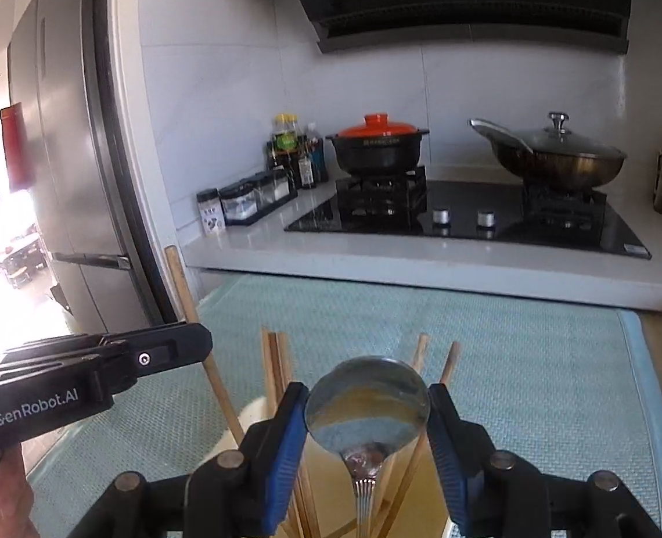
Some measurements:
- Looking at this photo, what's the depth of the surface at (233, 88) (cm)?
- Approximately 90 centimeters.
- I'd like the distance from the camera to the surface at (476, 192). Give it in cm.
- Approximately 85 centimeters.
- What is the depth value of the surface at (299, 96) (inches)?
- Approximately 43 inches.
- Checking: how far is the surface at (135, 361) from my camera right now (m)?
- Approximately 0.12 meters.
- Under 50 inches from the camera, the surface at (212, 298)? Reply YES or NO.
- YES.
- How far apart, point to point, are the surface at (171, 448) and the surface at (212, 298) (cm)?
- Approximately 36 centimeters.
